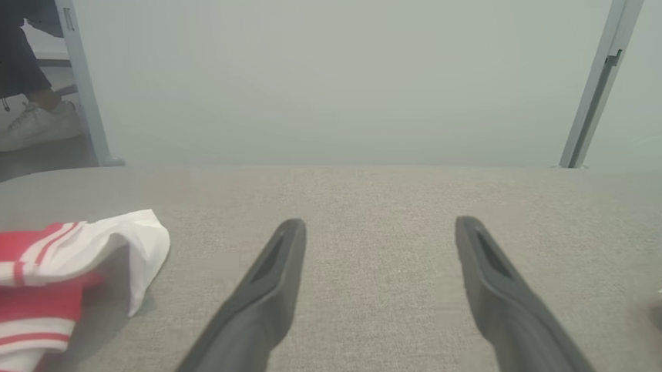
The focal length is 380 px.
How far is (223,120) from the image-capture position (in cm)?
78.5

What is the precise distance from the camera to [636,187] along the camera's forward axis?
1.434 ft

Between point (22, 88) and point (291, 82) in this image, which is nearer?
point (291, 82)

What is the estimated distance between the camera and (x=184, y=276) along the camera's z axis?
0.945ft

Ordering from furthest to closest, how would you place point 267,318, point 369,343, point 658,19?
point 658,19 → point 369,343 → point 267,318

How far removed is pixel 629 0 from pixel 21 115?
1.905m

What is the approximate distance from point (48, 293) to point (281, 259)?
7.33 inches

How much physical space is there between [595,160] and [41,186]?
1022 mm

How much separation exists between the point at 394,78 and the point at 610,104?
0.497 metres

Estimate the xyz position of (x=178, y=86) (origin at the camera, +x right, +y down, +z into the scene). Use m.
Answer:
(-0.279, -0.184, 0.756)

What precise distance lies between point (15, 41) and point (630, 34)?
1781 mm

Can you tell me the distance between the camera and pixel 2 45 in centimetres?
134.5

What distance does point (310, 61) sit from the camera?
2.399 feet

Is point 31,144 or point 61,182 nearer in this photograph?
point 61,182

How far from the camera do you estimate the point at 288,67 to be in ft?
2.419

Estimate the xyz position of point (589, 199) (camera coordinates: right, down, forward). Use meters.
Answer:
(0.298, 0.015, 0.401)

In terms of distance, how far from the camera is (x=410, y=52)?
28.45 inches

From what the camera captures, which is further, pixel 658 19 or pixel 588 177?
pixel 658 19

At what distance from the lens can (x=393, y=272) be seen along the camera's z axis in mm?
287

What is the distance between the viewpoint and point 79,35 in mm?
715

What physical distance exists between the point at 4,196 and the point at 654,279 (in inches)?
24.69

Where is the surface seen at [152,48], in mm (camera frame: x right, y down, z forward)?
(-310, -241, 724)

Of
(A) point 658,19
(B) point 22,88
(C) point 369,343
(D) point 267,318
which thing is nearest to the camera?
(D) point 267,318
